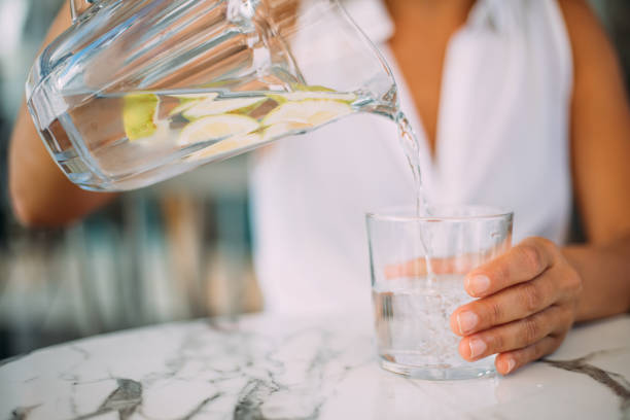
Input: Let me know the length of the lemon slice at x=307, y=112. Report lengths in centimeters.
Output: 4.9 cm
